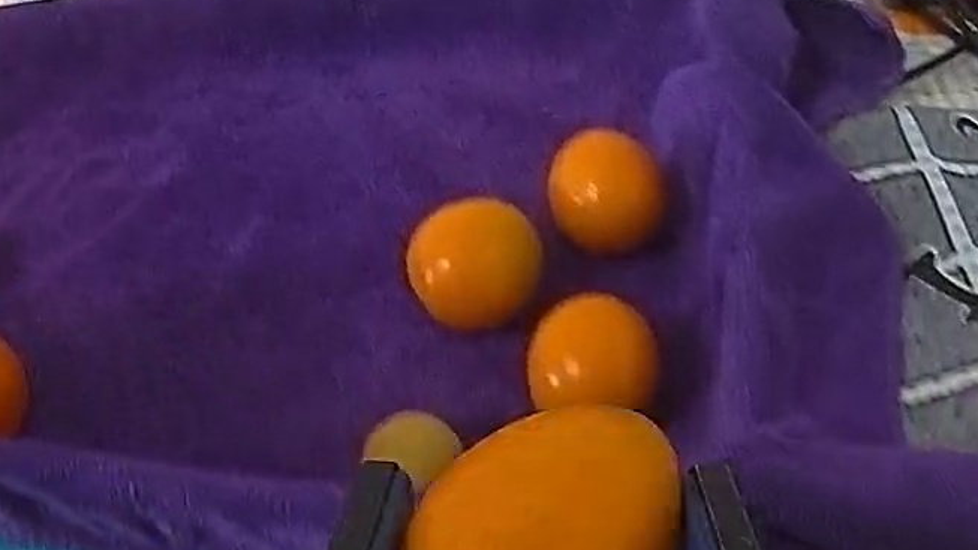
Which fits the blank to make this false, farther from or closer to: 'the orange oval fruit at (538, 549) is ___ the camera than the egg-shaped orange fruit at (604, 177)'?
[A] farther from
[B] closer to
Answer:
A
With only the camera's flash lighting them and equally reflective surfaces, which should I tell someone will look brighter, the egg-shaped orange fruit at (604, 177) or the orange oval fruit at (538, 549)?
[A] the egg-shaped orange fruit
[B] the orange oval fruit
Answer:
B
